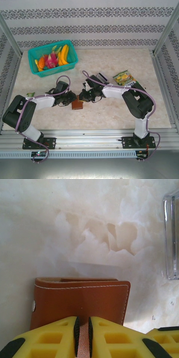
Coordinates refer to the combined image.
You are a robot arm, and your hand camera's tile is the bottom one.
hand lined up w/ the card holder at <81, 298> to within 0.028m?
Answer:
yep
